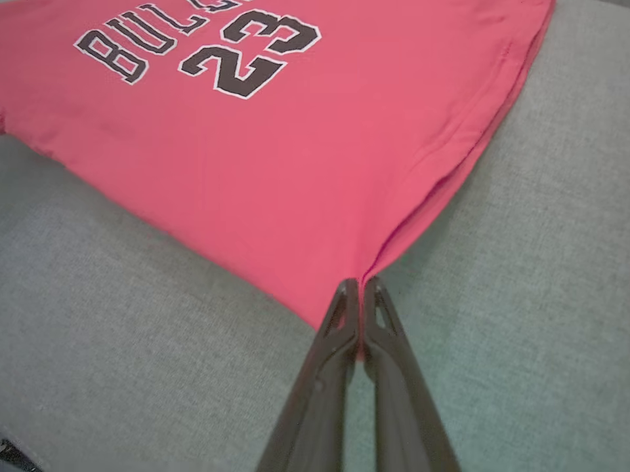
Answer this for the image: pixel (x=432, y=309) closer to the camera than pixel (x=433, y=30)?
yes

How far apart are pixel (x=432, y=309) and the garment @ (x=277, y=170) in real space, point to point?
11 centimeters

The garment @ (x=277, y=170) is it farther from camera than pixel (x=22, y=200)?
no

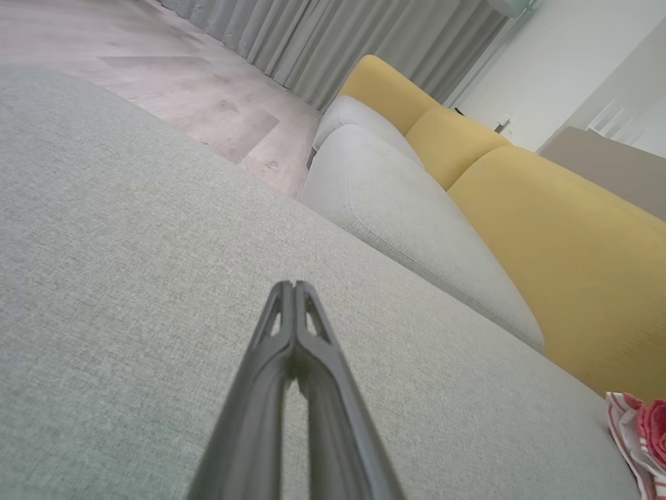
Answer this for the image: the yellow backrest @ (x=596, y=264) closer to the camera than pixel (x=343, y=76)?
yes

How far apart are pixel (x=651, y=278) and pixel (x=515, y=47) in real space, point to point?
268 centimeters

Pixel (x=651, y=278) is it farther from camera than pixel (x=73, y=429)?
yes

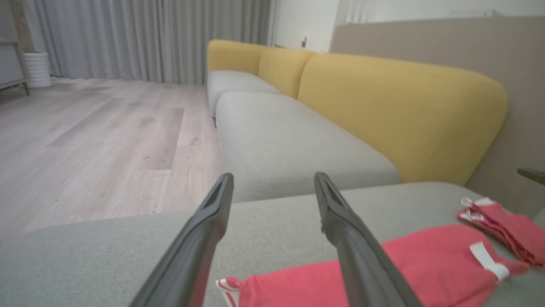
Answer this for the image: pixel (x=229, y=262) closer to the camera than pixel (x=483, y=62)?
yes

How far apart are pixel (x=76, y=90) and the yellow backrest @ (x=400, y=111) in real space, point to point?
307 centimeters

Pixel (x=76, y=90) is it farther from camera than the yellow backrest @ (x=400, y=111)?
yes

